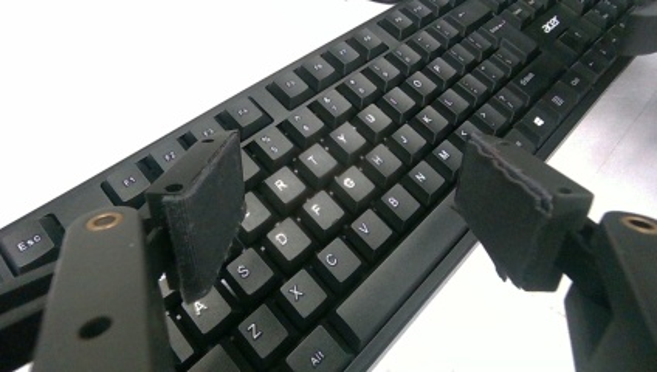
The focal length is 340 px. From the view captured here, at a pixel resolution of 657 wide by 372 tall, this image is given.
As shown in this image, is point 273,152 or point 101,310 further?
point 273,152

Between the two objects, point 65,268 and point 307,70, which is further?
point 307,70

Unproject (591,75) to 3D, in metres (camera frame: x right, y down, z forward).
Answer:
(0.162, -0.069, 0.206)

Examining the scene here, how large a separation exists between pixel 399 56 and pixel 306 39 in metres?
0.066

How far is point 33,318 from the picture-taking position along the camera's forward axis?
0.198 ft

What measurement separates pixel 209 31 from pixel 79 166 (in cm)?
11.1

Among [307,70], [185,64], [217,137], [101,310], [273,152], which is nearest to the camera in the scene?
[101,310]

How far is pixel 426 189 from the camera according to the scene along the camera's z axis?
15.1 cm

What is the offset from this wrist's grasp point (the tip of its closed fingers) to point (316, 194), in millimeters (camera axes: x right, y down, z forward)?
(-10, 8, 35)

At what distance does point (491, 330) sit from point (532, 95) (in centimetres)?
13.0

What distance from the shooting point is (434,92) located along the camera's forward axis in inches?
7.14

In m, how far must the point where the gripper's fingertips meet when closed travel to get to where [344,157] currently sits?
0.048

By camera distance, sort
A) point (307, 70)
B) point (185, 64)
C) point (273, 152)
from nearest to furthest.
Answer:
point (273, 152) → point (307, 70) → point (185, 64)

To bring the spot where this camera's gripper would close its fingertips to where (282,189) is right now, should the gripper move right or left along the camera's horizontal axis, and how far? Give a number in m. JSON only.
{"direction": "left", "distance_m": 0.024}

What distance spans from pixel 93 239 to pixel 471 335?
0.470 feet

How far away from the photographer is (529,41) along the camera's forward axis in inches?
8.28

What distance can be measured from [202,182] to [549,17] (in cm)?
26.5

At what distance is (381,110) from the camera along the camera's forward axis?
0.173m

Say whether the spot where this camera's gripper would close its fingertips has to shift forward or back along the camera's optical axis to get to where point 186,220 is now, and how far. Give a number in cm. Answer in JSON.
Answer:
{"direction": "back", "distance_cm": 3.2}

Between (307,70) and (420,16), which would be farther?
(420,16)

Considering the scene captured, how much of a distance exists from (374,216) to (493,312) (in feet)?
0.231

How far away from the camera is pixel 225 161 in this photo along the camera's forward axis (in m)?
0.098

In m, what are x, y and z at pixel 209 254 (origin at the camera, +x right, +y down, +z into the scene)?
(-0.031, 0.018, 0.088)

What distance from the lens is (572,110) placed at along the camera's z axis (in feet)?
0.635

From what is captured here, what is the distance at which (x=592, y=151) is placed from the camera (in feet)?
0.671

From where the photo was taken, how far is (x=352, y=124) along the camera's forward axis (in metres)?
0.166

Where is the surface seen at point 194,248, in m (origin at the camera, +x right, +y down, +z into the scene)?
(-0.032, 0.015, 0.079)
